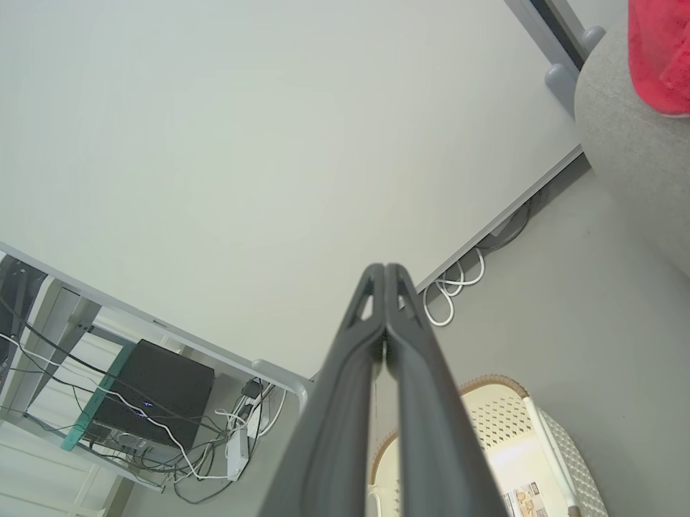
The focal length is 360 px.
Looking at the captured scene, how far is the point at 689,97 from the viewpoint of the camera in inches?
6.09

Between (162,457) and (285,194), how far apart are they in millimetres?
1729

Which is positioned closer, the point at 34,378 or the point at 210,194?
the point at 210,194

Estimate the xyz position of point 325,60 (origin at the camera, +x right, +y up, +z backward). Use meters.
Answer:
(-0.031, 0.321, -0.570)

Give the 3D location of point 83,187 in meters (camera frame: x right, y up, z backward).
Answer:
(-0.487, 0.134, -0.702)

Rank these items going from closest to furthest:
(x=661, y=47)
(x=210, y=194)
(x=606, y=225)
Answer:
1. (x=661, y=47)
2. (x=606, y=225)
3. (x=210, y=194)

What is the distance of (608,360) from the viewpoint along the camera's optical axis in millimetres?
472

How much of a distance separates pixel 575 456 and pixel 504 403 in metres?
0.10

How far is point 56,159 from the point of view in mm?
670

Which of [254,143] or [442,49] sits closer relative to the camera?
[442,49]

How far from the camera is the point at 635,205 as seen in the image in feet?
1.02

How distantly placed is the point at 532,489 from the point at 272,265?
0.63 metres

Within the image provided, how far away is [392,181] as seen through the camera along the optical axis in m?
0.69

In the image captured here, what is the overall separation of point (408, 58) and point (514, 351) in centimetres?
54.5

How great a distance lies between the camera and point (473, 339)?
0.71 m

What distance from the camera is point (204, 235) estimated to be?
0.76m

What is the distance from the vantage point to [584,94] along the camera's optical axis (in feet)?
1.09

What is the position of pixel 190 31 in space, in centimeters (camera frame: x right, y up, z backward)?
(-23.6, 34.7, -55.3)

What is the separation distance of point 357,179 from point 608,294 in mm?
485

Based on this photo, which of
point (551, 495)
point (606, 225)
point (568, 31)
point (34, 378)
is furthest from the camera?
point (34, 378)

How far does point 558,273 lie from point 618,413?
10.53 inches

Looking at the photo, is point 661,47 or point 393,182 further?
point 393,182

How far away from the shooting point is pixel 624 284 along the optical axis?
0.51m
